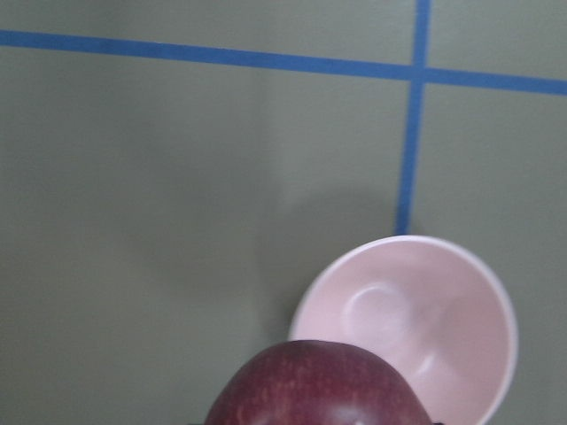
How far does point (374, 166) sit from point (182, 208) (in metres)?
0.132

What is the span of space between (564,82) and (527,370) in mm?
200

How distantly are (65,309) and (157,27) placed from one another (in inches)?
7.66

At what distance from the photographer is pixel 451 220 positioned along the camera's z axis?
0.921ft

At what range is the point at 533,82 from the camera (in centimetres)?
27.9

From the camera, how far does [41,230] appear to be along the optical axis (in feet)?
0.882

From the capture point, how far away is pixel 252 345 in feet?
0.908

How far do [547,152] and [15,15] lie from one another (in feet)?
1.196

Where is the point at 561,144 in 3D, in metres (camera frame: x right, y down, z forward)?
(0.191, -0.048, 0.281)

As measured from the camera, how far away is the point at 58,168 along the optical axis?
0.268 metres

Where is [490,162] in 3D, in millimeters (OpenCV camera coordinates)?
(141, -35, 280)

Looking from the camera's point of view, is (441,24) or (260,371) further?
(441,24)

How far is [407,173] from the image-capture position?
278 millimetres

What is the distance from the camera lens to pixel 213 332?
27.6 cm

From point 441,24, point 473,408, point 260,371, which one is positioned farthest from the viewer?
point 441,24

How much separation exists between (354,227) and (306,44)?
0.412 feet

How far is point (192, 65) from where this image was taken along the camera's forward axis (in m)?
0.270

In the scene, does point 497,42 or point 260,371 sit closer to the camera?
point 260,371

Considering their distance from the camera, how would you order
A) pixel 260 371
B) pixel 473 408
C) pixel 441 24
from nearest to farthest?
1. pixel 260 371
2. pixel 473 408
3. pixel 441 24

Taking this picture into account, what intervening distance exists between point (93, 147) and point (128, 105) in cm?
3.6

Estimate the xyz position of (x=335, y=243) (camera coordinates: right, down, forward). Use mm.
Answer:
(35, 20, 277)

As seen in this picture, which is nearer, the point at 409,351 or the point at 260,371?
the point at 260,371

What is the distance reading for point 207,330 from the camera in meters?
0.275
